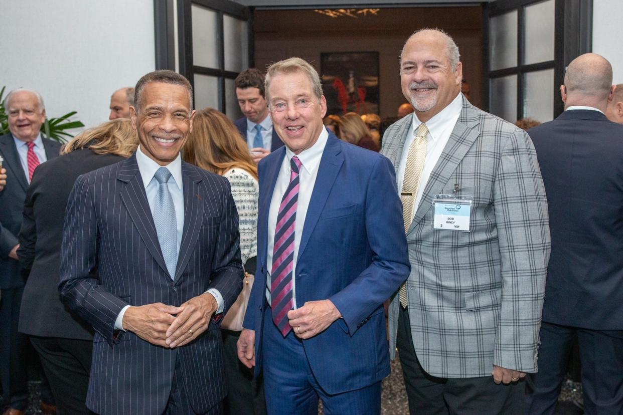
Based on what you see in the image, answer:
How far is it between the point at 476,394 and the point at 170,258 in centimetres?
111

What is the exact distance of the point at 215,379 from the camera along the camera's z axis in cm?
192

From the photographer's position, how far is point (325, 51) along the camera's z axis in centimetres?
1156

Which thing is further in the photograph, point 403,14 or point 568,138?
point 403,14

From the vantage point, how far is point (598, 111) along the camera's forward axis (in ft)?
8.89

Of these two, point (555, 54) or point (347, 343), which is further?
point (555, 54)

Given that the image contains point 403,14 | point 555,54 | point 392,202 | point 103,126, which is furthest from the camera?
point 403,14

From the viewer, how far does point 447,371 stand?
2051mm

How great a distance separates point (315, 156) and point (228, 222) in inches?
14.0

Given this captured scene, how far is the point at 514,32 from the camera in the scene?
475cm

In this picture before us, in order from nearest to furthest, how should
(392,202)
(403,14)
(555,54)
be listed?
(392,202) → (555,54) → (403,14)

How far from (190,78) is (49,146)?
3.54ft

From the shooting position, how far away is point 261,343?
2.03 metres

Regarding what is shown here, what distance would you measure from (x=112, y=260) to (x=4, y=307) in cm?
238

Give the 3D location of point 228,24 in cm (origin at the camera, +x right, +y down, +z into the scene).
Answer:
(-66, -146, 489)

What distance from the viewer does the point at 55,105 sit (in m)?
4.64

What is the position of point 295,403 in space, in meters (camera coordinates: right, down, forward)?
(-0.05, 0.63, 1.97)

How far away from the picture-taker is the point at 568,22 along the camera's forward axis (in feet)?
14.0

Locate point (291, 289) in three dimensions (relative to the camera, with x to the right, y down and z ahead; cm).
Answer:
(-6, 26, 192)

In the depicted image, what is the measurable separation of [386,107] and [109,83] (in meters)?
7.73

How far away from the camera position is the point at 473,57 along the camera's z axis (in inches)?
449

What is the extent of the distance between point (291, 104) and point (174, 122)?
0.36 metres

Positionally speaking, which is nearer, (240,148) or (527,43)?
(240,148)
